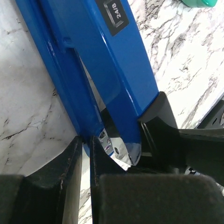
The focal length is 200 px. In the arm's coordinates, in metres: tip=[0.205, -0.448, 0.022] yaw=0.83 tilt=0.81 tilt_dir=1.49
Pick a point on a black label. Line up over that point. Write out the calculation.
Black label: pixel (115, 13)
Going straight down, the gripper lands at: (79, 136)
Error right in the picture ≈ -0.013 m (as if seen from straight overhead; perspective puts the point's pixel right of the landing spot)
Error up in the picture ≈ 0.082 m
Picture right, in the arm's axes = (cos(yaw), sin(yaw)) = (cos(0.83), sin(0.83)) = (0.675, 0.738)
Picture up, in the arm's axes = (-sin(yaw), cos(yaw)) = (-0.738, 0.675)
Move = error right · picture right + error up · picture up = -0.013 · (0.675, 0.738) + 0.082 · (-0.738, 0.675) = (-0.069, 0.046) m
Goal = tip + move = (0.205, -0.448) + (-0.069, 0.046) = (0.136, -0.402) m
Length of the move = √((-0.069)² + 0.046²) = 0.083 m
Already lined up (within 0.02 m)? 0.083 ≥ 0.02, so no
